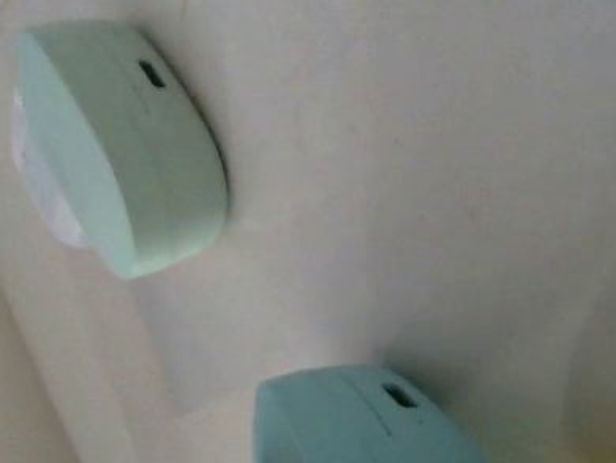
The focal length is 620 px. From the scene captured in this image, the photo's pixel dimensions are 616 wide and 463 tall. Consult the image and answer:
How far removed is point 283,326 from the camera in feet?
0.447

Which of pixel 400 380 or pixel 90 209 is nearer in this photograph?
pixel 400 380

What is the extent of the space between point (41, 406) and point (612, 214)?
721 mm

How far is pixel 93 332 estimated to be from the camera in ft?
1.055

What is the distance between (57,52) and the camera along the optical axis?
130 mm

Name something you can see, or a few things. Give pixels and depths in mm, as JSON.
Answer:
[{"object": "pale green case", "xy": [122, 143], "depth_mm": 122}]

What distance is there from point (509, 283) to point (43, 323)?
0.463m

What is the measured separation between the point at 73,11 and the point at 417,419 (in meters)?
0.150

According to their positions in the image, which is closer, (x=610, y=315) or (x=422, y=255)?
(x=610, y=315)

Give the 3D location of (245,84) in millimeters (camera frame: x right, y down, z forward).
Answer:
(-11, -26, 115)

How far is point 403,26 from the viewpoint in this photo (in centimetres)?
7.9

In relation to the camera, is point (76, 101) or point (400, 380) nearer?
point (400, 380)

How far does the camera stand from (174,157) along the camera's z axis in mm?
127

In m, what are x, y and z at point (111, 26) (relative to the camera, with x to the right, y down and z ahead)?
(-0.042, -0.044, 0.140)

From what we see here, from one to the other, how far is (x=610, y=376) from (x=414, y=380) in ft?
0.127

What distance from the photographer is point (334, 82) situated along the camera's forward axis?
0.310 feet

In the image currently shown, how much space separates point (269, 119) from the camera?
0.113 metres

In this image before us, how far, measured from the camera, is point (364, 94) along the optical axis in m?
0.089
